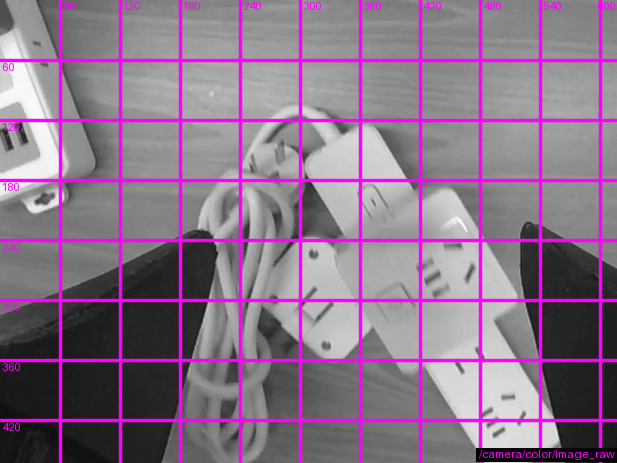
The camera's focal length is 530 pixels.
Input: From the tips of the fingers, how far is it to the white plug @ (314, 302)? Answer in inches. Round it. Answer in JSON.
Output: {"result_in": 7}
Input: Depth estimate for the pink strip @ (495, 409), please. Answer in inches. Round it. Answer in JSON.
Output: {"result_in": 11}
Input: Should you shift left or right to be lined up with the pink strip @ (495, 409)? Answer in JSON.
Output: {"result": "right"}
